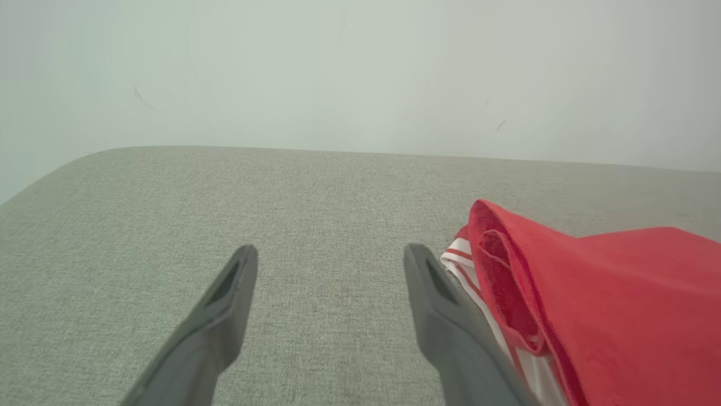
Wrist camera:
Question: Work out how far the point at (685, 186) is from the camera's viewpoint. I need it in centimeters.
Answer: 43.4 cm

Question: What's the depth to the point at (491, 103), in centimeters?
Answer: 62.1 cm

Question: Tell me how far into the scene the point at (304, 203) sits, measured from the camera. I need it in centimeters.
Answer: 32.4 cm

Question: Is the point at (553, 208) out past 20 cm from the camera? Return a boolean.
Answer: true

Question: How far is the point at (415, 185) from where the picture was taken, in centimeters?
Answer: 37.1 cm

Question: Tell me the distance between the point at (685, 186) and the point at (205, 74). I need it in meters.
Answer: 0.646 m

